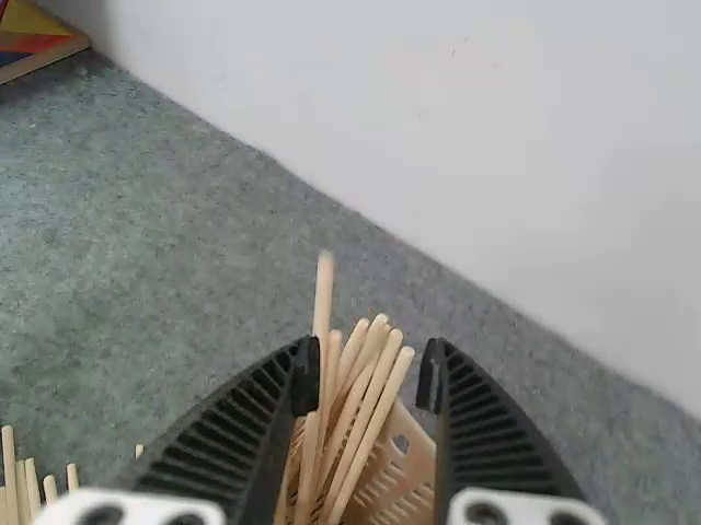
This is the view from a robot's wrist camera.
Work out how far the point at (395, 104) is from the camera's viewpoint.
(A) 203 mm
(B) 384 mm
B

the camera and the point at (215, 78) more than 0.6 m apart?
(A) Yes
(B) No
B

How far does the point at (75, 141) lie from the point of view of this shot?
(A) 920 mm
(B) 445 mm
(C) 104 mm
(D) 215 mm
B

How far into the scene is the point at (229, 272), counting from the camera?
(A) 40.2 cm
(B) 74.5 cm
A

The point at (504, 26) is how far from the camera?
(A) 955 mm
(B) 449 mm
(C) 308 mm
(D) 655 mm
C

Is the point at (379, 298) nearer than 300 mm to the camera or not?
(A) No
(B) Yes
A

